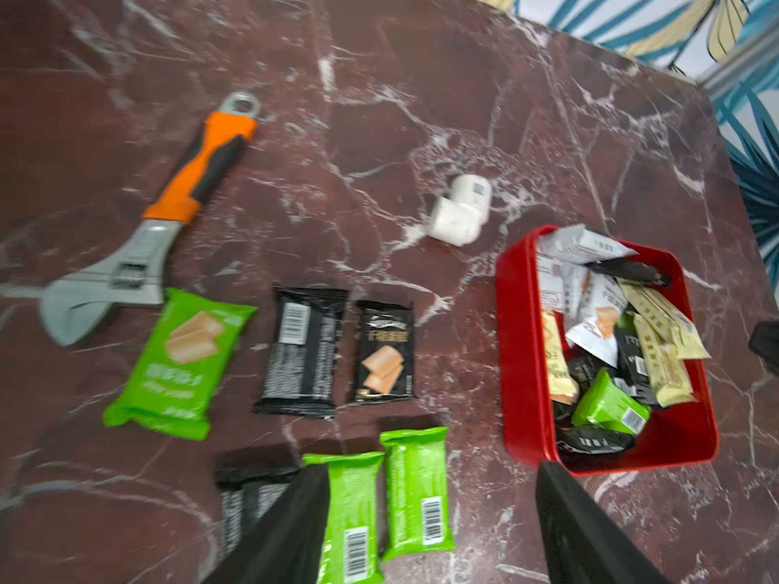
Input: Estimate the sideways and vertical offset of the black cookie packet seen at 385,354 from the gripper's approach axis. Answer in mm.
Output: left by 34 and down by 63
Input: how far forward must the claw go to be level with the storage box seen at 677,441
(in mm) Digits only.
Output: 159
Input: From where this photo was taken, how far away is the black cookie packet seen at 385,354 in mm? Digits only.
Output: 246
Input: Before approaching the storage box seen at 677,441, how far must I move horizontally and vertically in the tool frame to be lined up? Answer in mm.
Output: right by 240 and down by 178
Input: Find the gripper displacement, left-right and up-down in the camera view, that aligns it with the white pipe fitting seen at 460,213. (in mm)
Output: right by 25 and up by 16
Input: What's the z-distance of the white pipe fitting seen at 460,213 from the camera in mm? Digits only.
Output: 281
